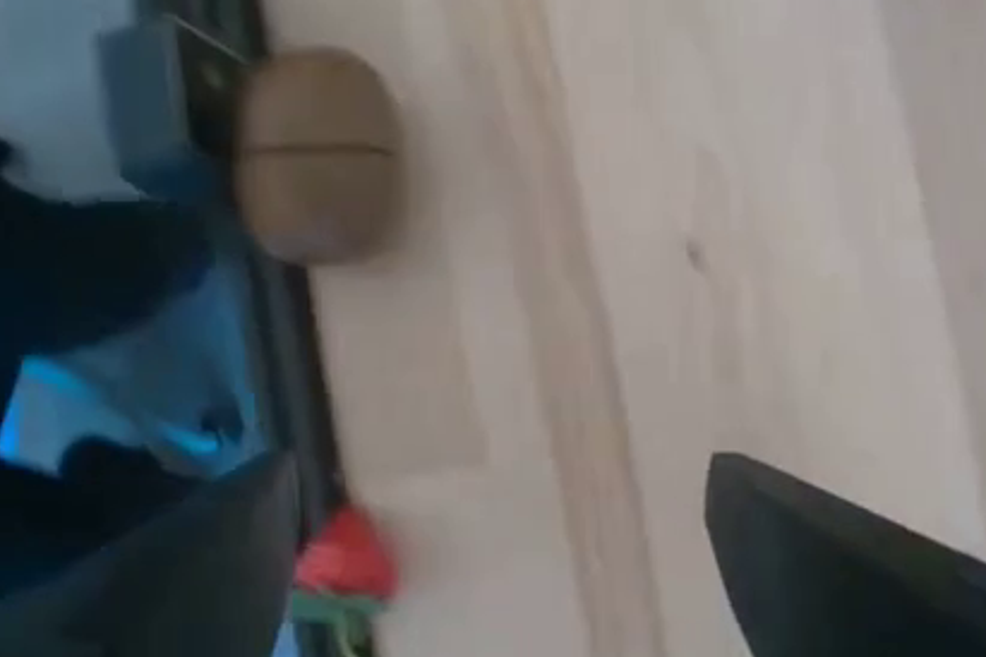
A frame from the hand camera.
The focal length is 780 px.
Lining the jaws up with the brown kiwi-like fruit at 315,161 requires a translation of 49 mm to the left and 32 mm up.
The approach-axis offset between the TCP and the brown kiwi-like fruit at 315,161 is 132 mm.
